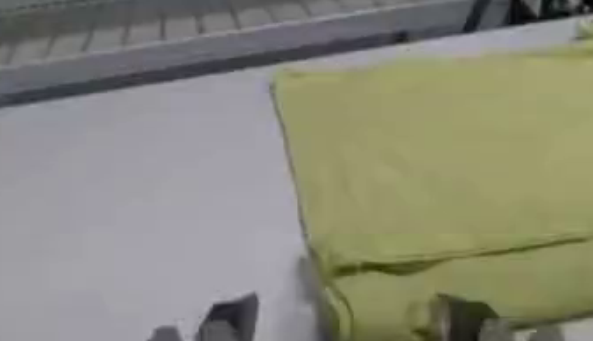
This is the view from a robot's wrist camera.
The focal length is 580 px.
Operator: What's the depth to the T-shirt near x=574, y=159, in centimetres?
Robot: 32.8 cm.
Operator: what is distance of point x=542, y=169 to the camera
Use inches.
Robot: 12.7 in.
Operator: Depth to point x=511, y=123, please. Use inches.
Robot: 14.8 in.
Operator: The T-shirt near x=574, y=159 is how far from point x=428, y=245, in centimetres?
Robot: 12.0 cm.
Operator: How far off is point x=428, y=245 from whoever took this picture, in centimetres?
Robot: 27.2 cm.
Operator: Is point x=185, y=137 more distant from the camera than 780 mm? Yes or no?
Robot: No.
